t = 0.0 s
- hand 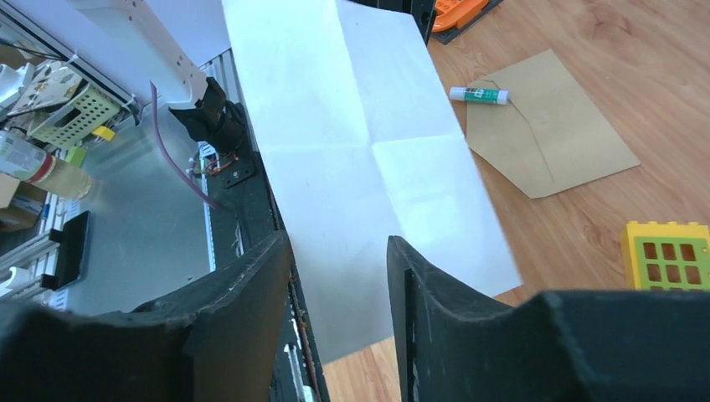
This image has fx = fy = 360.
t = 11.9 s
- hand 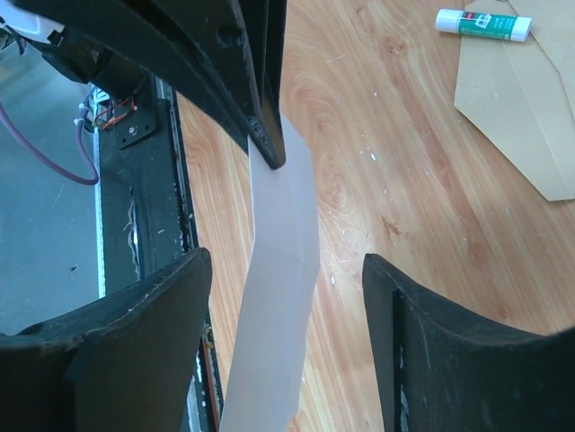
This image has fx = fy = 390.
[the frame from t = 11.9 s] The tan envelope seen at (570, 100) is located 12.1 inches from the end effector's fingertips.
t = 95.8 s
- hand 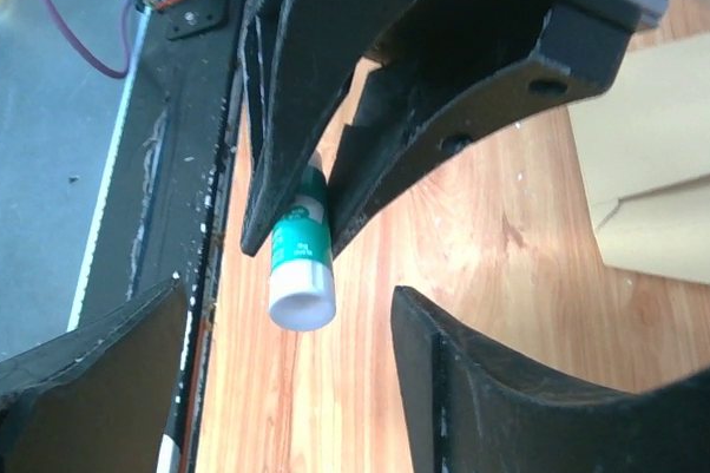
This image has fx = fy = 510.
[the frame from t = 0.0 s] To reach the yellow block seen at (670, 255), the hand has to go right.
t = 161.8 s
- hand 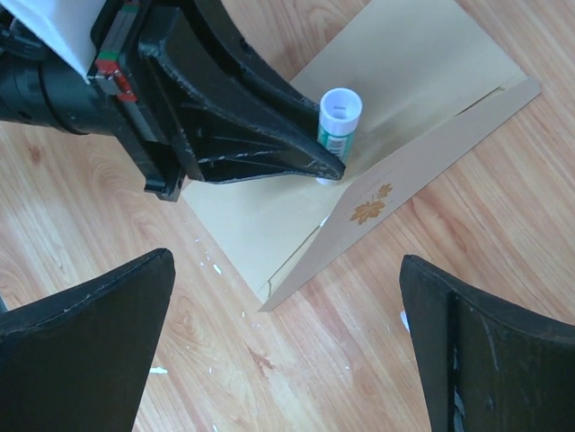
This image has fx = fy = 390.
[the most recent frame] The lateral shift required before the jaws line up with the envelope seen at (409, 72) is 2.9 inches to the right.
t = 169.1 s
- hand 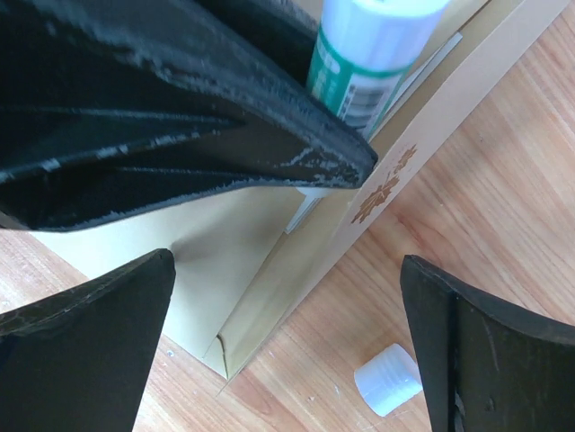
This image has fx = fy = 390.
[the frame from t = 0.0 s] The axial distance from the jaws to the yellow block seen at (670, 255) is 3.8 inches.
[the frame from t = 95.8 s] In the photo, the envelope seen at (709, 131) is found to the right of the gripper.
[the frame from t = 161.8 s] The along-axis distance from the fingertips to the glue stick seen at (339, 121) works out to 2.6 inches.
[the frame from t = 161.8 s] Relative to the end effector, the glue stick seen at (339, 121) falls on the right.
